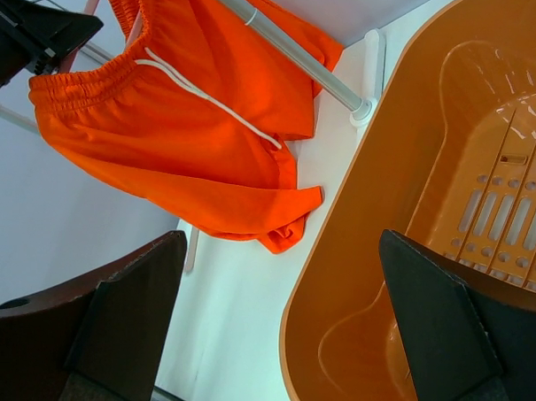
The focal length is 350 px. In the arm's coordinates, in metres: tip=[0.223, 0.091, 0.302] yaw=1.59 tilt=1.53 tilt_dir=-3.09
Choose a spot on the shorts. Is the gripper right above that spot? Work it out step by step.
Shorts: pixel (175, 135)
Spot straight below the gripper: (503, 346)
Gap right in the image ≈ -0.267 m
Gap up in the image ≈ 0.298 m
Image right, in the arm's axes = (cos(yaw), sin(yaw)) = (cos(1.59), sin(1.59)) = (-0.019, 1.000)
Image up, in the arm's axes = (-sin(yaw), cos(yaw)) = (-1.000, -0.019)
Move = gap right · image right + gap up · image up = -0.267 · (-0.019, 1.000) + 0.298 · (-1.000, -0.019) = (-0.293, -0.273) m
Goal = tip + move = (0.223, 0.091) + (-0.293, -0.273) = (-0.070, -0.182) m
Length of the move = √((-0.293)² + (-0.273)²) = 0.400 m
Lined up (within 0.02 m)? 0.400 ≥ 0.02, so no
